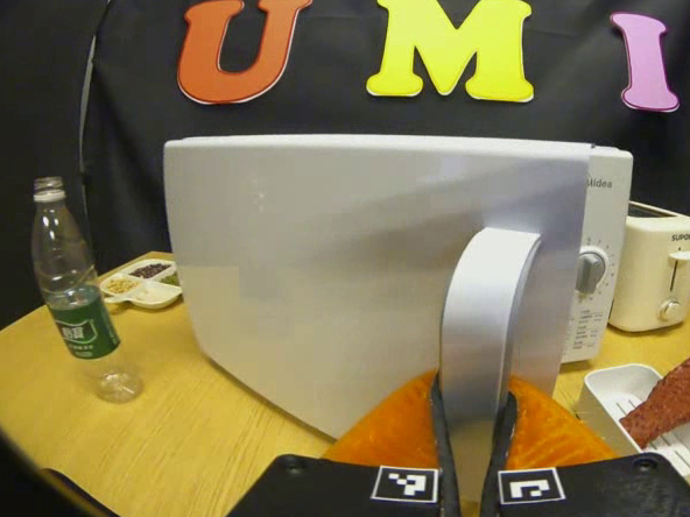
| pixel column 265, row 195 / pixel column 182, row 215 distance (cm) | 10.9 |
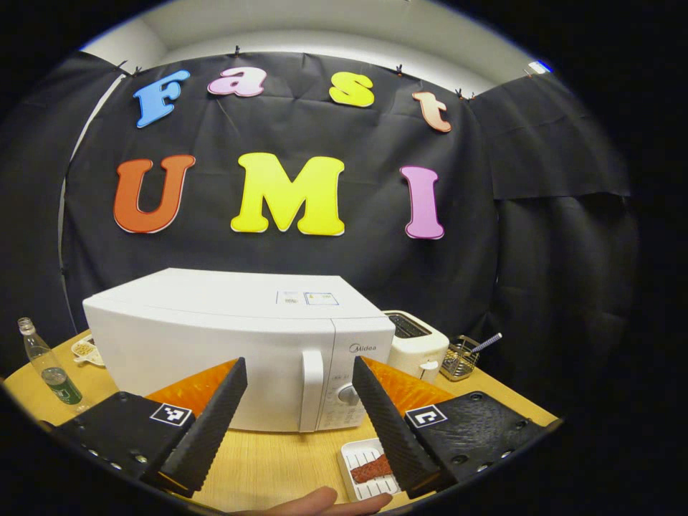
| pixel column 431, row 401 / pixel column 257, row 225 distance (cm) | 64.3 |
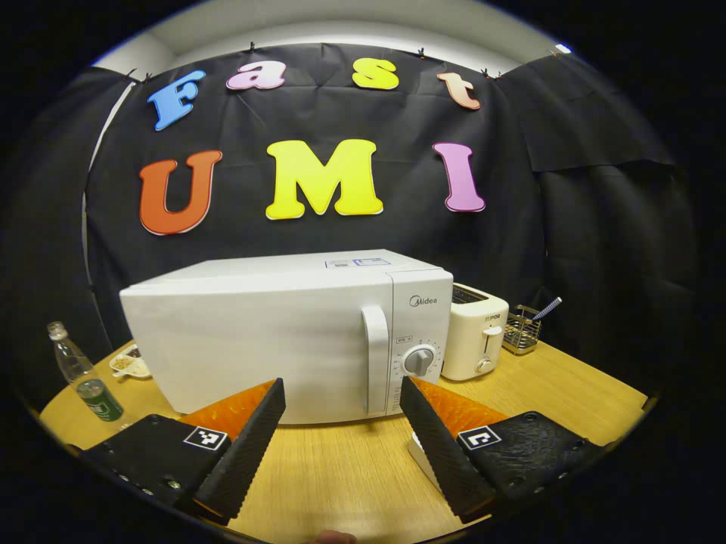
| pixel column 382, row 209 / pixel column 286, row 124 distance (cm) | 44.8 |
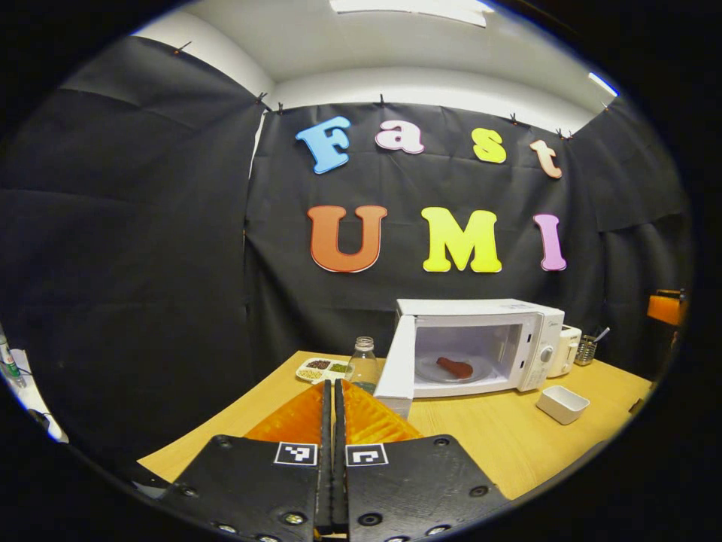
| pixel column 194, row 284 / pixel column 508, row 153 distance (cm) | 150.3 |
